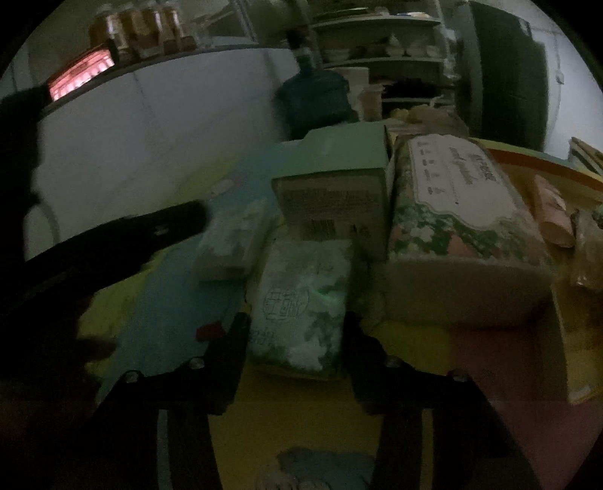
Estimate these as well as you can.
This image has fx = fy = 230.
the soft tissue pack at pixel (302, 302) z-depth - 10.9 centimetres
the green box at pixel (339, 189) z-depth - 11.5 centimetres
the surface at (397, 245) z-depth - 8.5 centimetres
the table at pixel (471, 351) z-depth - 8.7 centimetres
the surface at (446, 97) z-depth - 116.8 centimetres
